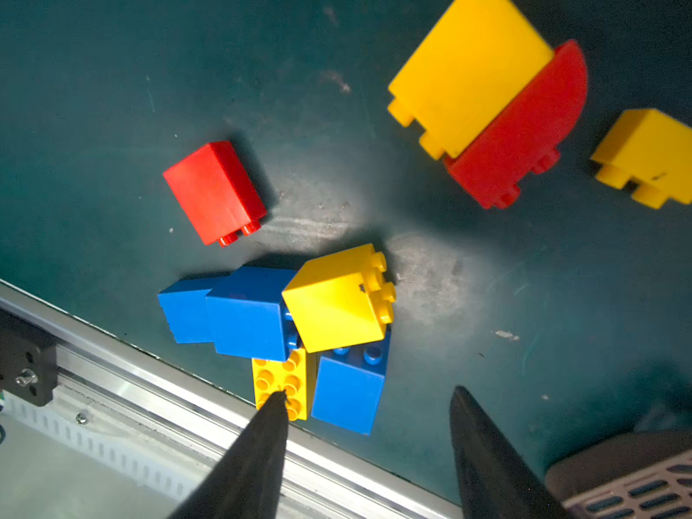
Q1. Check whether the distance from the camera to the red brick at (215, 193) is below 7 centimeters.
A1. no

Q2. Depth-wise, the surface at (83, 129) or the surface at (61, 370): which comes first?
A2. the surface at (83, 129)

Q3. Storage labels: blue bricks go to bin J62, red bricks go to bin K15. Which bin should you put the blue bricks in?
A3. Bin J62

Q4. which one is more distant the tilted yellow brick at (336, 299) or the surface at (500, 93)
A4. the tilted yellow brick at (336, 299)

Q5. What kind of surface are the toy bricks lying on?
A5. A dark green, scuffed flat surface

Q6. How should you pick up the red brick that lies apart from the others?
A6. Close your fingers on two opposite flat sides and lift it straight up.

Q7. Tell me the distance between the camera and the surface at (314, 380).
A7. 17.6 centimeters

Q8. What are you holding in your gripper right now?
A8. Nothing, the gripper is empty

